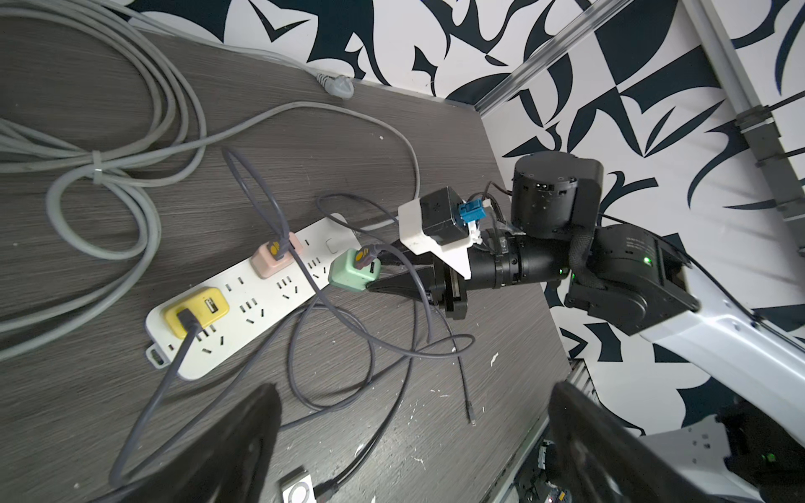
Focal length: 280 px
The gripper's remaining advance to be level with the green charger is 17.7 centimetres.
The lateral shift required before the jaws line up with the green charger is 5.9 centimetres to the left.
